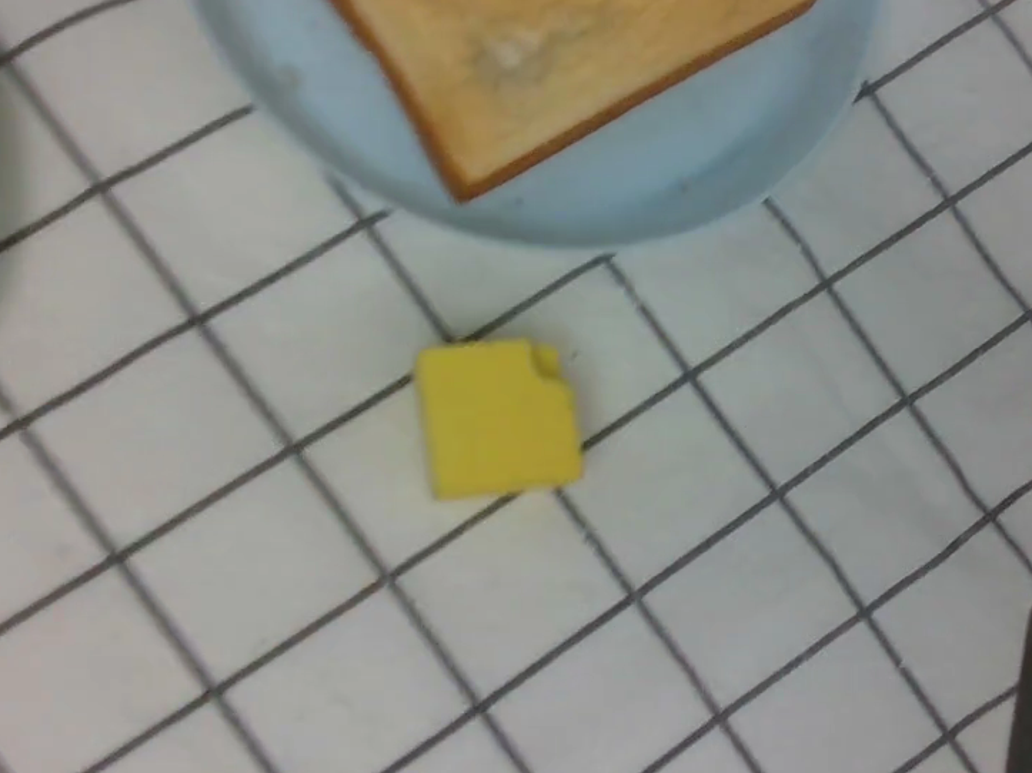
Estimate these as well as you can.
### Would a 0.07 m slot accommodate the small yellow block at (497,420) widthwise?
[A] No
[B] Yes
[B] Yes

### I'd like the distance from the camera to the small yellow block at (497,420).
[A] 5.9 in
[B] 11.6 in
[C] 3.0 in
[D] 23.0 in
[B] 11.6 in

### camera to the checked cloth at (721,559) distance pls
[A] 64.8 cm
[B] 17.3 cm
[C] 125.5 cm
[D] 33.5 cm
[D] 33.5 cm

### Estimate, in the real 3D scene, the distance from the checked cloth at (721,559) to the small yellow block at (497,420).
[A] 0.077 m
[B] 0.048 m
[A] 0.077 m

